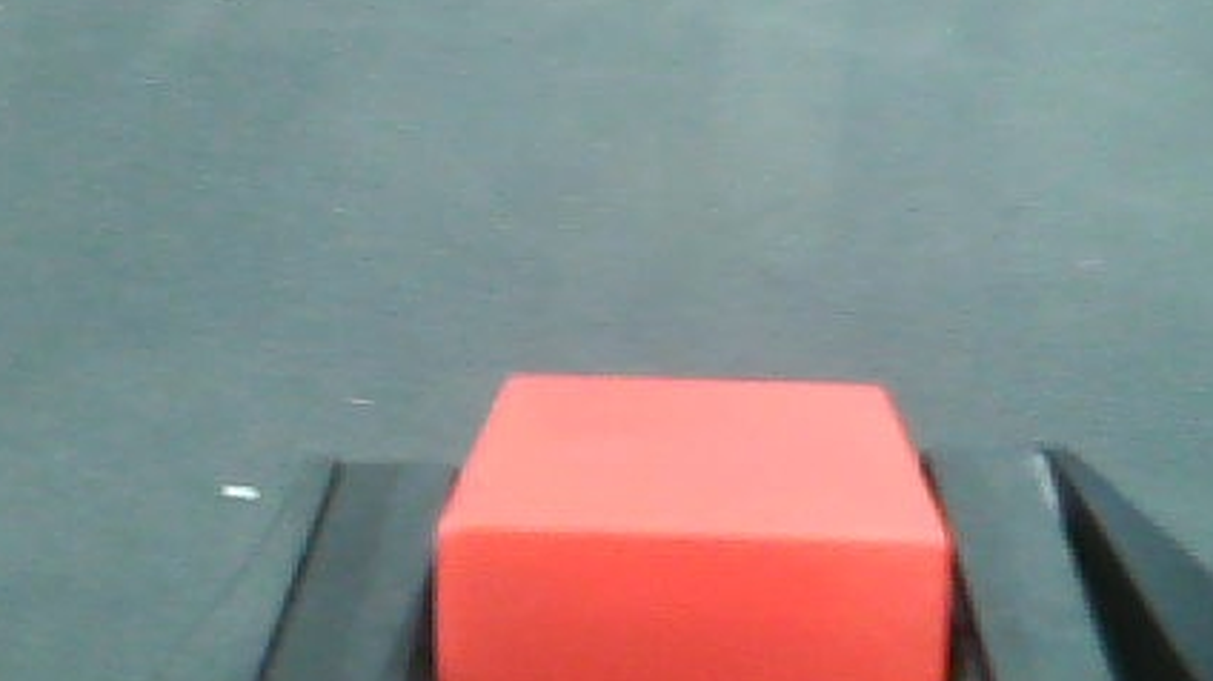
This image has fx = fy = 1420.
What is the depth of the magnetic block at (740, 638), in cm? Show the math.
True size ≈ 3.4 cm
Endpoints: (439, 638), (948, 638)
Apparent size = 948 - 439 = 509 px
Distance = focal length × true size / apparent size = 1420 × 3.4 / 509 = 9.5 cm
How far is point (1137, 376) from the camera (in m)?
0.442
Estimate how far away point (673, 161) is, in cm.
52.8
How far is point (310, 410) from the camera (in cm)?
42.7
